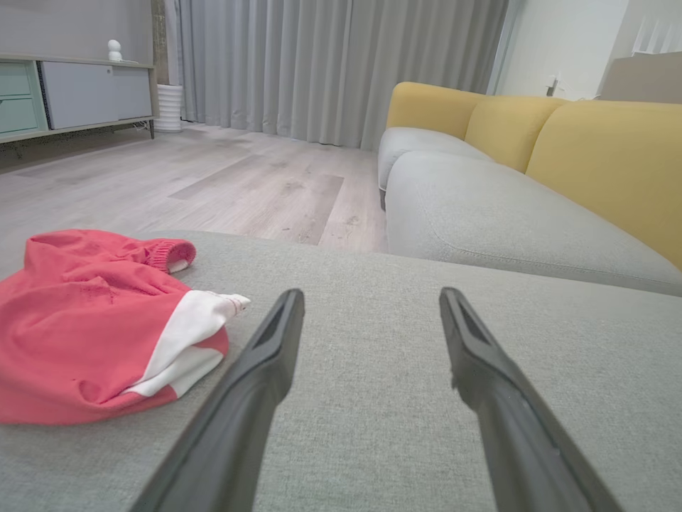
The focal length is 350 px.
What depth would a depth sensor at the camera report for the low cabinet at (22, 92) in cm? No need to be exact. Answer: 167
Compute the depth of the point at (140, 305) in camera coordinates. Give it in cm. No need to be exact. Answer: 21
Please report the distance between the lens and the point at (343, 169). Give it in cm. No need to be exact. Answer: 264
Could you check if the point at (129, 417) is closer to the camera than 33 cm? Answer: yes
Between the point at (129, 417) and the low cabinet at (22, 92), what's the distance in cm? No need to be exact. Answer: 217
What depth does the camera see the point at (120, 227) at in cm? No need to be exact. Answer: 130
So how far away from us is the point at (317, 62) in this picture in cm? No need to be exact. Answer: 342
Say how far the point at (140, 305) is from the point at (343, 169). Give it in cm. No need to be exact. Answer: 253
